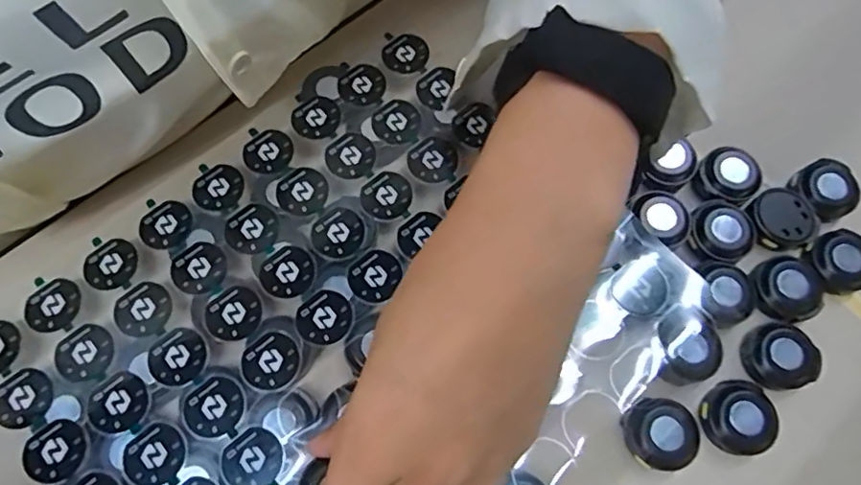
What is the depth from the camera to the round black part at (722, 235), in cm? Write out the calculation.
Edges: (690, 233), (755, 233)
Actual size parallel to the image plane ≈ 3.1 cm
Size in the image = 755 − 690 = 65 px
Focal length ≈ 570 px
Depth = focal length × actual size ÷ size in the image = 570 × 3.1 ÷ 65 = 27.2 cm
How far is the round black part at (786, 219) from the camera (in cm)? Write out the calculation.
Edges: (771, 188), (795, 248)
Actual size parallel to the image plane ≈ 3.1 cm
Size in the image = √((795 − 771)² + (248 − 188)²) = 65 px
Depth = focal length × actual size ÷ size in the image = 570 × 3.1 ÷ 65 = 27.2 cm
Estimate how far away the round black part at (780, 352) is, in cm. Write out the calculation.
Edges: (740, 356), (821, 356)
Actual size parallel to the image plane ≈ 3.6 cm
Size in the image = 821 − 740 = 81 px
Depth = focal length × actual size ÷ size in the image = 570 × 3.6 ÷ 81 = 25.3 cm
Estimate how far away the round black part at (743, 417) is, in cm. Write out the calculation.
Edges: (699, 417), (777, 417)
Actual size parallel to the image plane ≈ 3.4 cm
Size in the image = 777 − 699 = 78 px
Depth = focal length × actual size ÷ size in the image = 570 × 3.4 ÷ 78 = 24.8 cm
